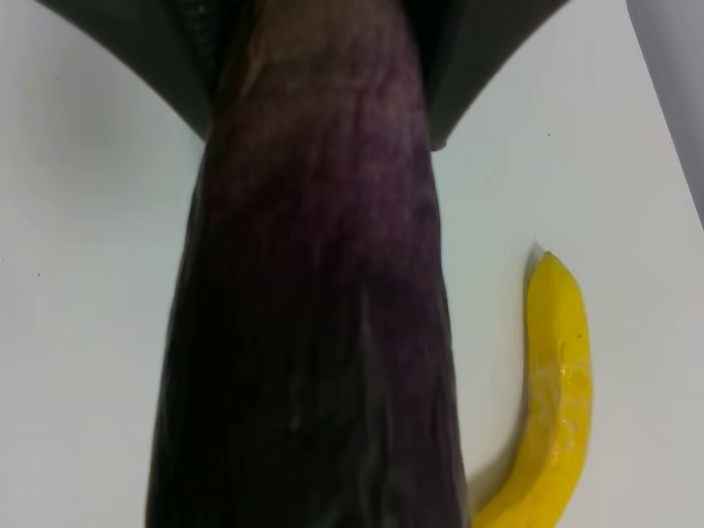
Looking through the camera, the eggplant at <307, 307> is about seven centimetres away.
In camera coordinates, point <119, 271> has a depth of twenty-nine centimetres.
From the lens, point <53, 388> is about twenty-seven centimetres away.
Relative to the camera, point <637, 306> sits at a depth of forty-six centimetres.
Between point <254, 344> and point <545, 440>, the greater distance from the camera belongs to point <545, 440>.
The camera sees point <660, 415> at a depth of forty-five centimetres.
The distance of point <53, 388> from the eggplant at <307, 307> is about twenty-four centimetres.
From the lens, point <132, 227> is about thirty centimetres away.
